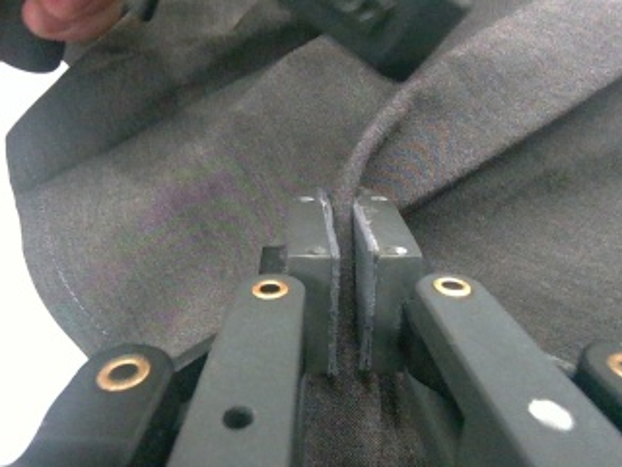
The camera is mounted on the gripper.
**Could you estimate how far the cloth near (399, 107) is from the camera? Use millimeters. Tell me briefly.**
The camera sees the cloth near (399, 107) at a depth of 156 mm.

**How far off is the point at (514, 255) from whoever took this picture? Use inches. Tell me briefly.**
The point at (514, 255) sits 6.4 in from the camera.

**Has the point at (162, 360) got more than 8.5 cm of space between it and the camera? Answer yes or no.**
No.

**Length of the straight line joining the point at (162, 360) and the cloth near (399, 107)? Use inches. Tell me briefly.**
The Euclidean distance from the point at (162, 360) to the cloth near (399, 107) measures 5.0 in.

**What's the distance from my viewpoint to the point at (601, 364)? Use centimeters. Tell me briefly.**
From where the picture was taken, the point at (601, 364) is about 6.2 cm away.

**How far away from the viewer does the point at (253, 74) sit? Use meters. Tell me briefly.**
In camera coordinates, the point at (253, 74) has a depth of 0.195 m.

